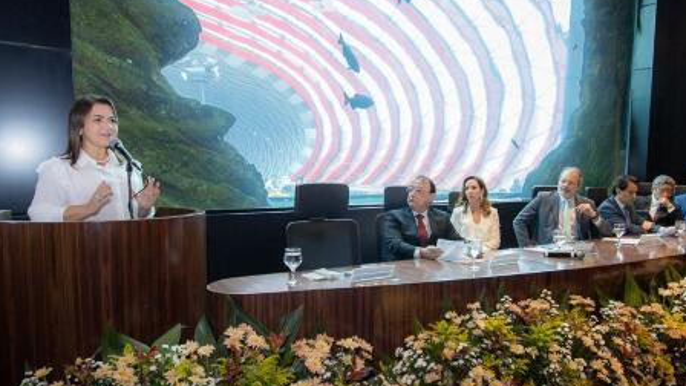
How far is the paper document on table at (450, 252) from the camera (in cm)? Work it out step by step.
Edge pixels: (437, 247), (467, 247)
Actual size ≈ 15.0 cm
Size in pixels = 467 − 437 = 30 px
Focal length ≈ 590 px
Depth = focal length × actual size ÷ size in pixels = 590 × 15.0 ÷ 30 = 295.0 cm
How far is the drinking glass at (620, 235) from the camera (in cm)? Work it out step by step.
Edge pixels: (618, 223), (621, 246)
Actual size ≈ 14.2 cm
Size in pixels = √((621 − 618)² + (246 − 223)²) = 23 px
Depth = focal length × actual size ÷ size in pixels = 590 × 14.2 ÷ 23 = 364.3 cm
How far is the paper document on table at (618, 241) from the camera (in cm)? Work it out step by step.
Edge pixels: (602, 240), (640, 240)
Actual size ≈ 24.4 cm
Size in pixels = 640 − 602 = 38 px
Depth = focal length × actual size ÷ size in pixels = 590 × 24.4 ÷ 38 = 378.8 cm
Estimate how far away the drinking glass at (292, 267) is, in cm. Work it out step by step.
Edge pixels: (292, 247), (292, 286)
Actual size ≈ 15.7 cm
Size in pixels = 286 − 247 = 39 px
Depth = focal length × actual size ÷ size in pixels = 590 × 15.7 ÷ 39 = 237.5 cm
